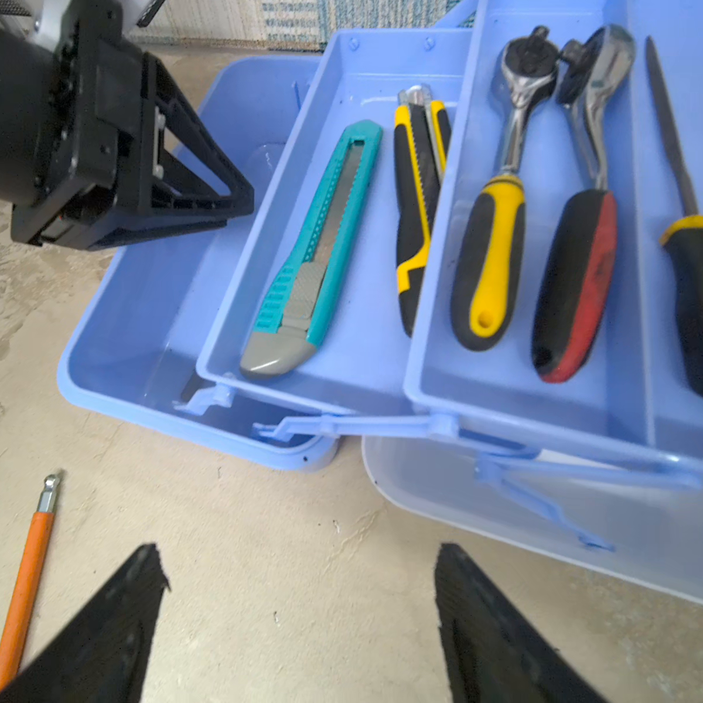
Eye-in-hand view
If the photo were mistakenly rotated 180 degrees and then flipped top-to-bottom, which side of centre would the white lid be on, left or right?
[A] left
[B] right
Answer:
A
Would a person facing the camera see the white lid to the left of the yellow-handled ratchet at pixel (493, 243)?
[A] no
[B] yes
Answer:
B
To drag a cursor across this photo from the red-handled ratchet at pixel (575, 274) to the teal knife at pixel (316, 243), which way would you move the mouse, left or right?
[A] right
[B] left
Answer:
B
Judged from the camera's view, is the sentence 'the yellow-handled ratchet at pixel (493, 243) is not on the gripper's right' true or false?
[A] true
[B] false
Answer:
B
To keep clear of the red-handled ratchet at pixel (575, 274), should the operator jog the gripper to the right or left, as seen in the camera image?
[A] left
[B] right
Answer:
A
